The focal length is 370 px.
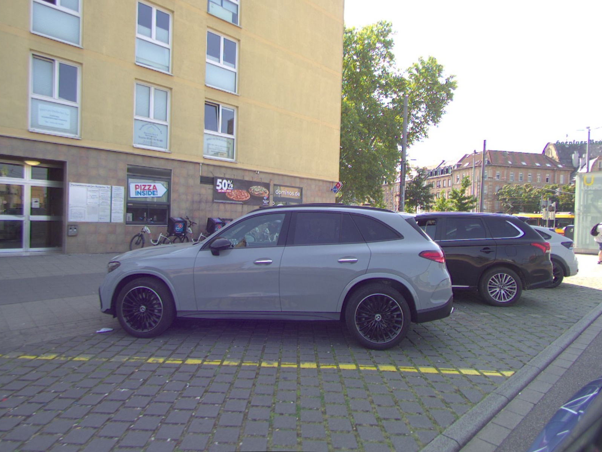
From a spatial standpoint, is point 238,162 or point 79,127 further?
point 238,162

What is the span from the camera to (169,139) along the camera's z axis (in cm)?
1329

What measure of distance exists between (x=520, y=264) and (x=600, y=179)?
706 inches

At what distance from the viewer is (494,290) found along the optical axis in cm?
720

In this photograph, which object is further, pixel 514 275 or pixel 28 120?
pixel 28 120

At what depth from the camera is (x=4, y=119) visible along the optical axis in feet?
31.7

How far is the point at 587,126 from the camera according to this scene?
50564mm

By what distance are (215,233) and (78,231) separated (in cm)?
882

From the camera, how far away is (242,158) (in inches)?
614

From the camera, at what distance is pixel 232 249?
14.9ft

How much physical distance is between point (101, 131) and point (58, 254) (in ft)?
12.9

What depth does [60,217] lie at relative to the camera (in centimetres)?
1183

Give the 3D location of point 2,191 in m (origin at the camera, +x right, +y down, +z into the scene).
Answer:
(-16.46, -1.85, 19.39)

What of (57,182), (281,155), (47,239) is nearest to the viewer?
(57,182)

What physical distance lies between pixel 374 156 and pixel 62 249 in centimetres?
2245

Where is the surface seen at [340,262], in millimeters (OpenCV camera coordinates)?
(453, 410, 4421)

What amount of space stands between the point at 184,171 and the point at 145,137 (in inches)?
72.0

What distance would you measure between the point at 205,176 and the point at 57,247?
5.65m

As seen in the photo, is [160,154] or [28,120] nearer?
[28,120]

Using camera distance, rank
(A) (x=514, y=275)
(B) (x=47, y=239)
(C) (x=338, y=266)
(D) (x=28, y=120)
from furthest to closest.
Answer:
(B) (x=47, y=239) > (D) (x=28, y=120) > (A) (x=514, y=275) > (C) (x=338, y=266)

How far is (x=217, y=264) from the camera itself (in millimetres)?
4498

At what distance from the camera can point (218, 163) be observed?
14.7 meters

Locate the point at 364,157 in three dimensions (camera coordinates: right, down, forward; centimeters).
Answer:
(510, -538, 3071)
